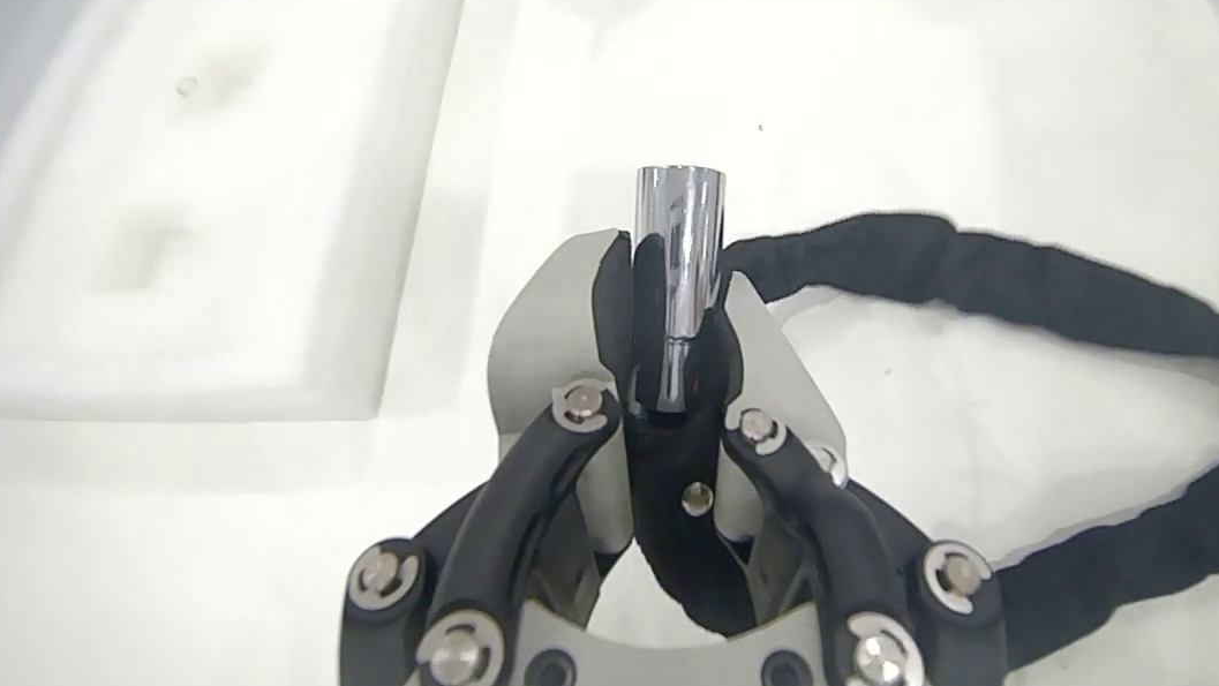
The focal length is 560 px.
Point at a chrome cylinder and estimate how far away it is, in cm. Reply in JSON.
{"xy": [681, 201], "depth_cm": 11.3}
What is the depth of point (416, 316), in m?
0.230
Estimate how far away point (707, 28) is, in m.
0.278
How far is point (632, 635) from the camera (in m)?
0.174
